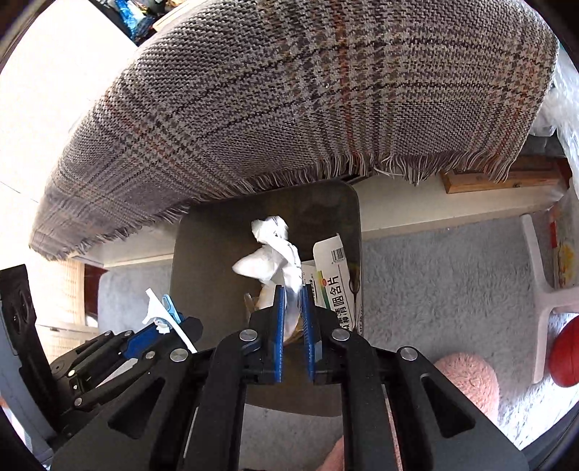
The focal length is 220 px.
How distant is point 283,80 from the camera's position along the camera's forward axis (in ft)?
0.27

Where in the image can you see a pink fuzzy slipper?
[467, 377]

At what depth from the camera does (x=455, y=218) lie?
303 mm

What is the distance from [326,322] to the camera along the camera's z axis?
0.09 metres

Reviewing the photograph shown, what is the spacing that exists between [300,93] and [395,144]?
7.3 centimetres

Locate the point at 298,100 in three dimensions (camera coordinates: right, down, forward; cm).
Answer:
(0.4, -6.9, 9.6)

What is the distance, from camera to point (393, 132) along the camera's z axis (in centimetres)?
11.5

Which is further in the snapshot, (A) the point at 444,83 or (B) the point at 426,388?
(A) the point at 444,83

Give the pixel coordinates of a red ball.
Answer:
(565, 355)

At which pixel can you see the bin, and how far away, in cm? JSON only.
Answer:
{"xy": [203, 254], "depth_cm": 20.4}

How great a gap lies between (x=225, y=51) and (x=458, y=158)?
0.547 ft

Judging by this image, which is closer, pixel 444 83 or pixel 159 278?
pixel 444 83

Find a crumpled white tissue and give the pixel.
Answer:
[271, 254]

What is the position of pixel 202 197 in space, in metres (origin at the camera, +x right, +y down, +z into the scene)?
(-0.081, -0.038, 0.194)

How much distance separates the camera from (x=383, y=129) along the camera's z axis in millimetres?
114

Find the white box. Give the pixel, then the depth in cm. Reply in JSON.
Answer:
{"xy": [335, 275], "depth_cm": 16.0}

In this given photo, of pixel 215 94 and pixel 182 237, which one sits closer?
pixel 215 94

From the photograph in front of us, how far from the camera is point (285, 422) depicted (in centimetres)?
31.5

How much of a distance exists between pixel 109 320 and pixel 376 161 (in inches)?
35.61

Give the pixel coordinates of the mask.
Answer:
[163,308]

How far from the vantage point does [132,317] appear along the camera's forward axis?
0.52 m

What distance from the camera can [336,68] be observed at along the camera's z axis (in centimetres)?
7.6

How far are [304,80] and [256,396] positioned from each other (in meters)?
0.22
